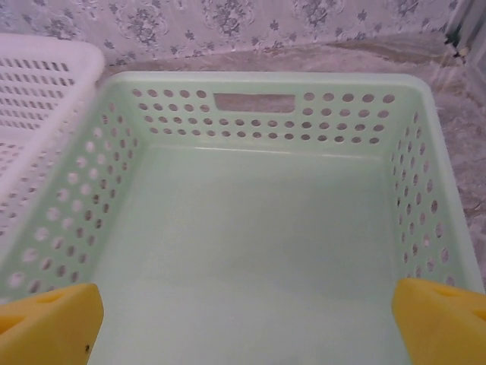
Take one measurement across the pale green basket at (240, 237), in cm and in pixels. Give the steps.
Actual span ≈ 24.9 cm
Edge pixels: (26, 218), (462, 218)
Apparent span = 462 - 26 = 436 px
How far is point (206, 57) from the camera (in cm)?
41.3
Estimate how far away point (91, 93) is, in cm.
22.1
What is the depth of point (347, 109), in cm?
25.2
